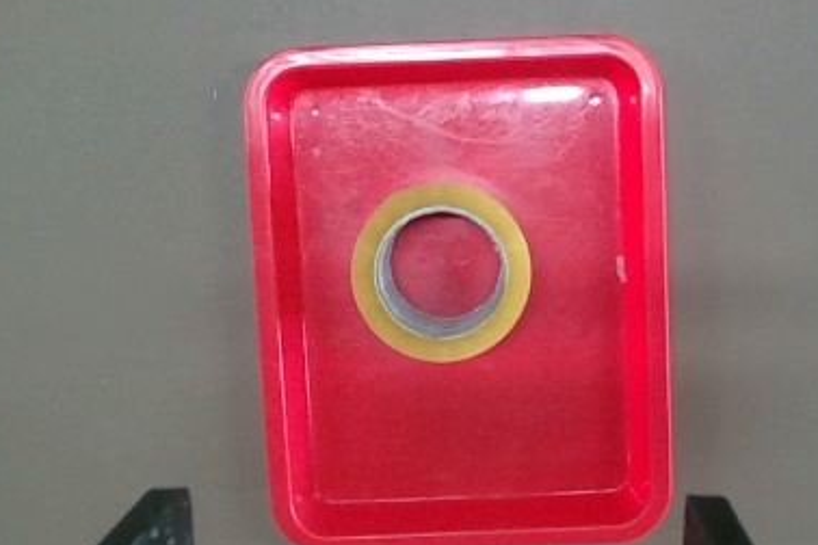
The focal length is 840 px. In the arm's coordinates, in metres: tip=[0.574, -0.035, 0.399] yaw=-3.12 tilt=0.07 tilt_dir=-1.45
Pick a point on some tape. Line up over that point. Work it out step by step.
Tape: at (436, 338)
Spot straight below the gripper: (484, 270)
Error right in the picture ≈ -0.029 m
Error up in the picture ≈ -0.036 m
Picture right, in the arm's axes = (cos(yaw), sin(yaw)) = (cos(-3.12), sin(-3.12)) = (-1.000, -0.022)
Picture up, in the arm's axes = (-sin(yaw), cos(yaw)) = (0.022, -1.000)
Move = error right × picture right + error up × picture up = -0.029 × (-1.000, -0.022) + (-0.036) × (0.022, -1.000) = (0.028, 0.037) m
Target = tip + move = (0.574, -0.035) + (0.028, 0.037) = (0.602, 0.002) m
Length of the move = √(0.028² + 0.037²) = 0.046 m
Lined up before the move (within 0.02 m)? 0.046 ≥ 0.02, so no
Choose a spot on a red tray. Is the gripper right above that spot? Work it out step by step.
Red tray: at (483, 407)
Spot straight below the gripper: (484, 270)
Error right in the picture ≈ -0.001 m
Error up in the picture ≈ -0.095 m
Picture right, in the arm's axes = (cos(yaw), sin(yaw)) = (cos(-3.12), sin(-3.12)) = (-1.000, -0.022)
Picture up, in the arm's axes = (-sin(yaw), cos(yaw)) = (0.022, -1.000)
Move = error right × picture right + error up × picture up = -0.001 × (-1.000, -0.022) + (-0.095) × (0.022, -1.000) = (-0.001, 0.095) m
Target = tip + move = (0.574, -0.035) + (-0.001, 0.095) = (0.573, 0.060) m
Length of the move = √((-0.001)² + 0.095²) = 0.095 m
Lined up (within 0.02 m)? 0.095 ≥ 0.02, so no
